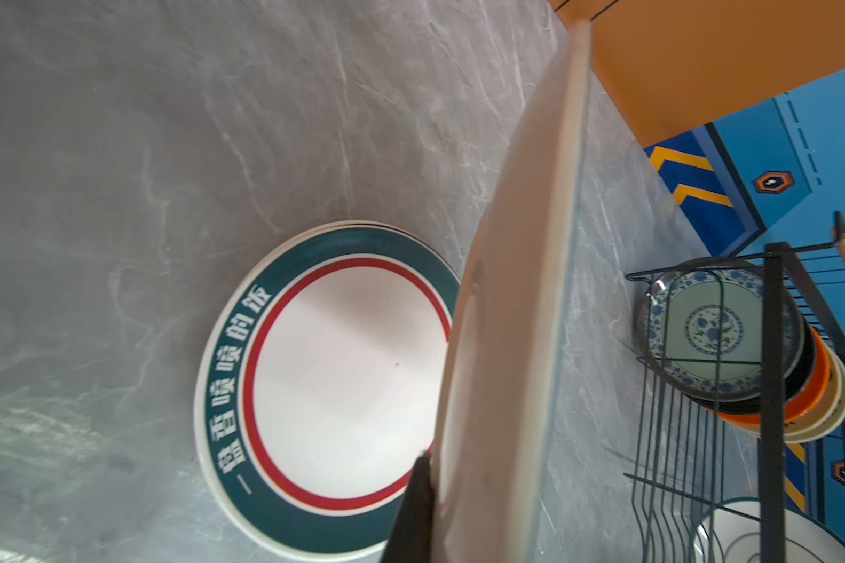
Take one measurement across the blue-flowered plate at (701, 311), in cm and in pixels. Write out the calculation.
True size ≈ 14.0 cm
Opposite edges: (698, 397), (699, 268)
Size in the image = sqrt((699 - 698)^2 + (397 - 268)^2) = 129 px
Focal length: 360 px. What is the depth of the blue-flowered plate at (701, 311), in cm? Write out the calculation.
Depth = focal length * true size / size in the image = 360 * 14.0 / 129 = 39.1 cm
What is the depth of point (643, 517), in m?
0.433
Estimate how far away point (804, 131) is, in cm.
45.7
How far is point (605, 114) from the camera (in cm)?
48.1
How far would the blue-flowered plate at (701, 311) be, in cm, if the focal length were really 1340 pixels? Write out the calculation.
Depth = focal length * true size / size in the image = 1340 * 14.0 / 129 = 145.4 cm
